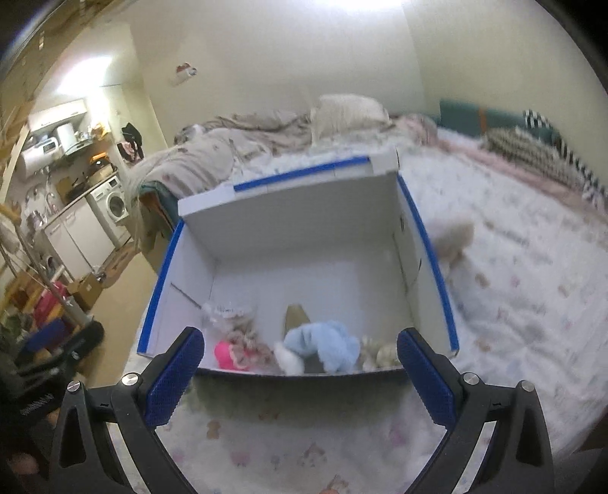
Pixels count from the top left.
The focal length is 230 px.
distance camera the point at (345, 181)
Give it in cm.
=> ~29.1 cm
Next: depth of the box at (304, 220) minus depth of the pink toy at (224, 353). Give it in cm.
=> ~6.9 cm
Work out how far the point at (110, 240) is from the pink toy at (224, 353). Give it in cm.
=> ~294.7 cm
